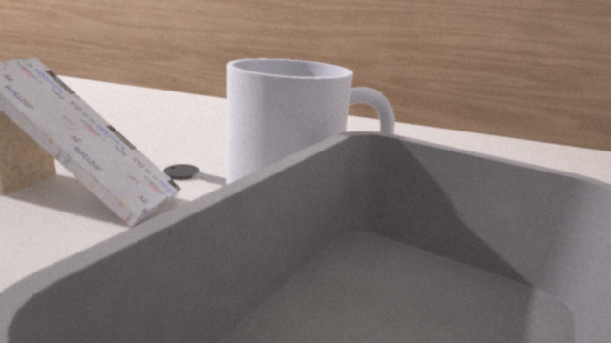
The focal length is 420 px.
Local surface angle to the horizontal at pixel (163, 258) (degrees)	90°
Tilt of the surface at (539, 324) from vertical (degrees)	90°
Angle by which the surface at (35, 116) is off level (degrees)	35°
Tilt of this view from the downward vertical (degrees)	69°
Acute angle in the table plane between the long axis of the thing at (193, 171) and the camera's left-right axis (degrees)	30°
